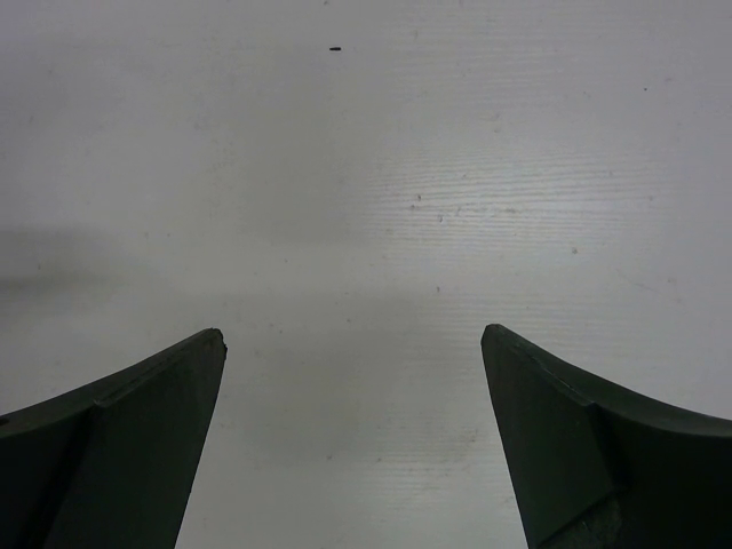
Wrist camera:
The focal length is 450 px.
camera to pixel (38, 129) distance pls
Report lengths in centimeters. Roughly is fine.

It's about 31 centimeters away.

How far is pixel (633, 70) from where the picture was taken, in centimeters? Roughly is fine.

Depth: 27 centimeters.

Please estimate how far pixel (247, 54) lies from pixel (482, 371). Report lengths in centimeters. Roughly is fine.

Estimated: 25 centimeters.

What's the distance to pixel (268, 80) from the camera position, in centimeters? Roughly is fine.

About 29 centimeters from the camera.

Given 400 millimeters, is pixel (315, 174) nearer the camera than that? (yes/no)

yes

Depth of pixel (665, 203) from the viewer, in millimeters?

It's roughly 273 millimeters from the lens.

